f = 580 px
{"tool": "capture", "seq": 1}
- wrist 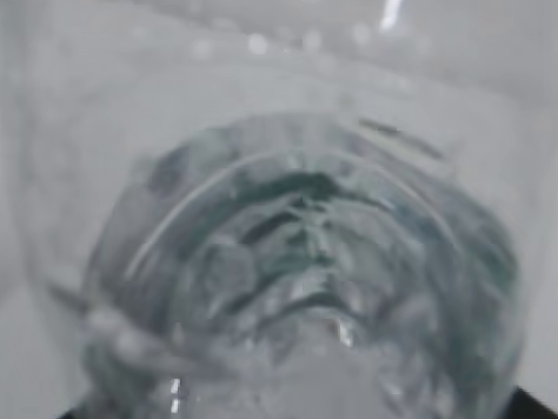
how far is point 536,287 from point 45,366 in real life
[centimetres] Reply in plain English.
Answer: The segment joining point 45,366 and point 536,287 has a length of 23.3 cm.
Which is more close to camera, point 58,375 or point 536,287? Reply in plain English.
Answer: Out of point 58,375 and point 536,287, closest to the camera is point 58,375.
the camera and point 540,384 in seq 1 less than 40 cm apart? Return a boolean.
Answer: true
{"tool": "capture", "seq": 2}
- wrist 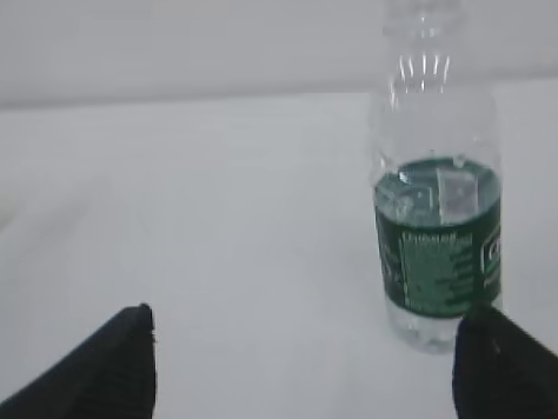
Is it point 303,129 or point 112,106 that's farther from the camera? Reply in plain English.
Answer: As for point 303,129 and point 112,106, the farther away is point 112,106.
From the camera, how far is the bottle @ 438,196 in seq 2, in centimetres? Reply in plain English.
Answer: The depth of the bottle @ 438,196 in seq 2 is 25.4 cm.
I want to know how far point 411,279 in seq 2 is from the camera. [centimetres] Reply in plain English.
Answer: Along the camera's viewing axis, point 411,279 in seq 2 is 27.8 cm out.
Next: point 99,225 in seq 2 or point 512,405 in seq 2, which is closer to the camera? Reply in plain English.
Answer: Looking at point 99,225 in seq 2 and point 512,405 in seq 2, the camera sits closer to point 512,405 in seq 2.
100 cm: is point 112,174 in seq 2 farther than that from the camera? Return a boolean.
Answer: false
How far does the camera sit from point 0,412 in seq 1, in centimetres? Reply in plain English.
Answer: The estimated depth of point 0,412 in seq 1 from the camera is 23.4 cm.
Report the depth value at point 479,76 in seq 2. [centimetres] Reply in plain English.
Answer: From where the picture was taken, point 479,76 in seq 2 is about 52.9 cm away.
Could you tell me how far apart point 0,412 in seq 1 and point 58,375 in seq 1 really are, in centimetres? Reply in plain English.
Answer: The straight-line distance between point 0,412 in seq 1 and point 58,375 in seq 1 is 2.4 cm.
